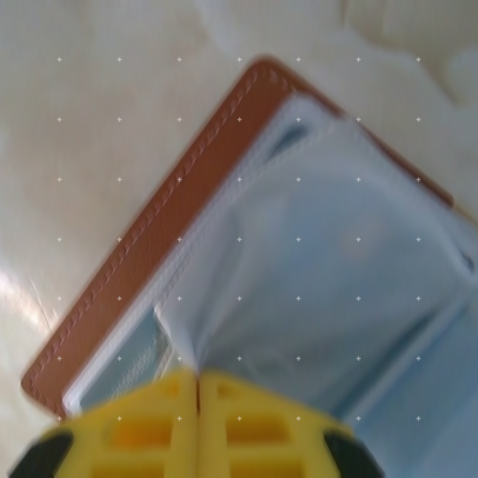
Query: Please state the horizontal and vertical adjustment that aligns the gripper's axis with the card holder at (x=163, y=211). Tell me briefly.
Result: About 0.008 m left and 0.036 m up.
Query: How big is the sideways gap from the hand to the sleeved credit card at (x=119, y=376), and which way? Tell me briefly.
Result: 0.020 m left or so.
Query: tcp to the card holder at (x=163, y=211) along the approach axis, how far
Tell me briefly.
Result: 0.025 m along the approach axis.
